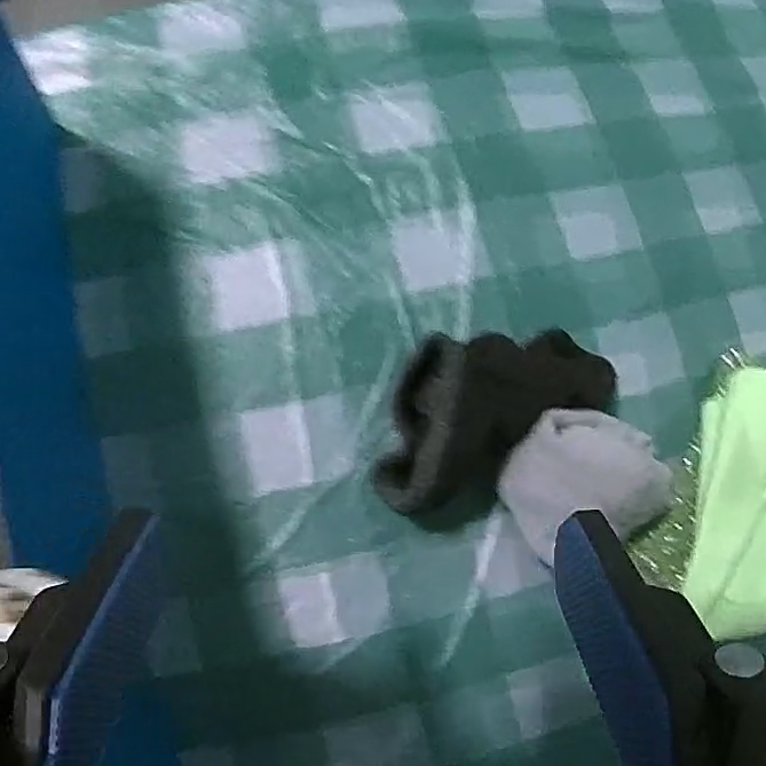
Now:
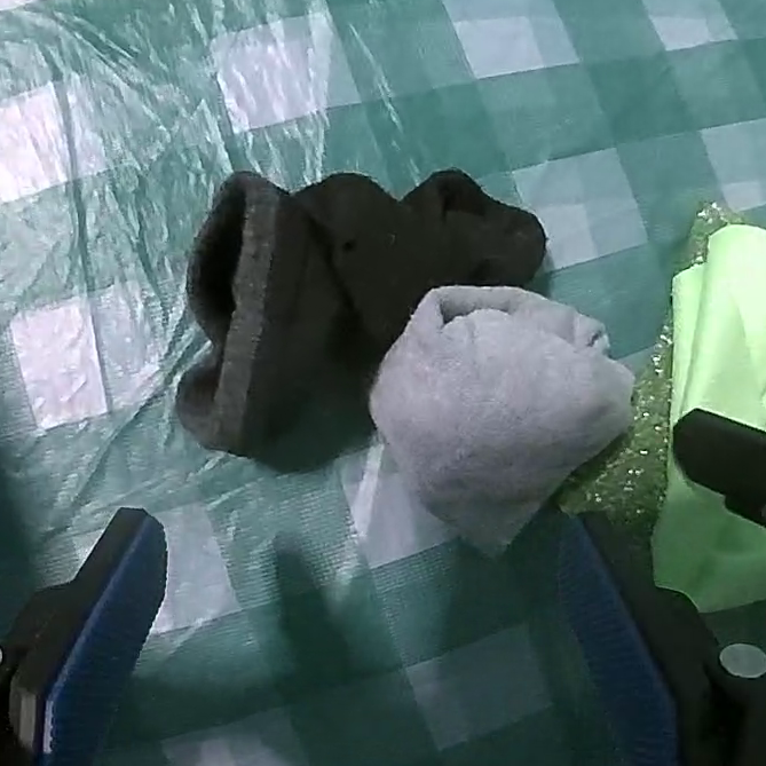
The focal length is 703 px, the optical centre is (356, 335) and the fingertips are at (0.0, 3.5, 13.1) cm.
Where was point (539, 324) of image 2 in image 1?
[612, 435]
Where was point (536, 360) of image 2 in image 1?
[610, 459]
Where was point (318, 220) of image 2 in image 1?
[483, 366]
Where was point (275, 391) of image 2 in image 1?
[449, 477]
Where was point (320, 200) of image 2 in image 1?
[481, 352]
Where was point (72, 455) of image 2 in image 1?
[283, 512]
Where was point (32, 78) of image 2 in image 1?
[256, 235]
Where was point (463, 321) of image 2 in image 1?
[566, 432]
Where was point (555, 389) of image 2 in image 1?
[621, 480]
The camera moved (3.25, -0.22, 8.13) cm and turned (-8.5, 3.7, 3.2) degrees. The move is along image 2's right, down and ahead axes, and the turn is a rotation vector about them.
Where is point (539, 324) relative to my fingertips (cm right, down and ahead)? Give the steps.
In image 1: (612, 435)
Lens distortion: too large to triangulate
Estimated depth ≈ 14.4 cm
Right of the camera = (x - centre x) * depth / focal length = (539 - 356) * 14.4 / 703 = 3.7 cm
Down from the camera = (y - centre y) * depth / focal length = (324 - 335) * 14.4 / 703 = -0.2 cm
From the fingertips = (right, down, depth) - fingertips = (3.7, -0.2, 14.4) - (0.0, 3.5, 13.1) = (3.7, -3.7, 1.3) cm
If I closed now, would that point be between the fingertips? no
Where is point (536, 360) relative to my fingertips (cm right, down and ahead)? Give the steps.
In image 1: (610, 459)
Lens distortion: too large to triangulate
Estimated depth ≈ 13.7 cm
Right of the camera = (x - centre x) * depth / focal length = (536 - 356) * 13.7 / 703 = 3.5 cm
Down from the camera = (y - centre y) * depth / focal length = (360 - 335) * 13.7 / 703 = 0.5 cm
From the fingertips = (right, down, depth) - fingertips = (3.5, 0.5, 13.7) - (0.0, 3.5, 13.1) = (3.5, -3.0, 0.6) cm
If I closed now, would that point be between the fingertips? no
